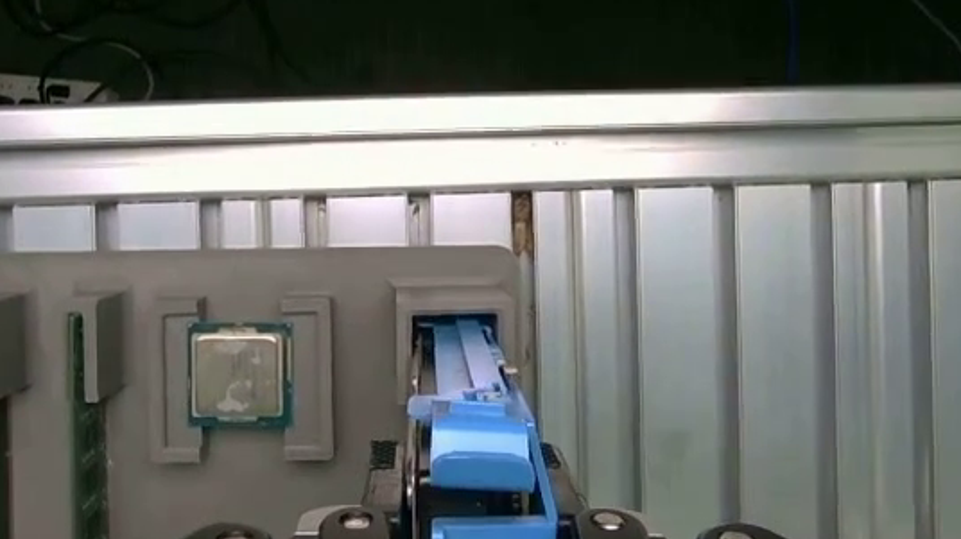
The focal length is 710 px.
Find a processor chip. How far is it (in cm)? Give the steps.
Position in the image: (239, 375)
Edges: (189, 376), (289, 376)
Apparent size = 289 - 189 = 100 px
Physical size ≈ 3.6 cm
Distance from the camera = focal length * physical size / apparent size = 710 * 3.6 / 100 = 25.6 cm
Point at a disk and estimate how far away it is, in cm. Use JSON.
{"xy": [476, 448], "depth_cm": 12.5}
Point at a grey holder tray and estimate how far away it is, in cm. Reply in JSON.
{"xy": [124, 280], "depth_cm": 26.2}
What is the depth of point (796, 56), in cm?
112.6
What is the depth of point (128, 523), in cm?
26.4
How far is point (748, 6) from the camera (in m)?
1.123
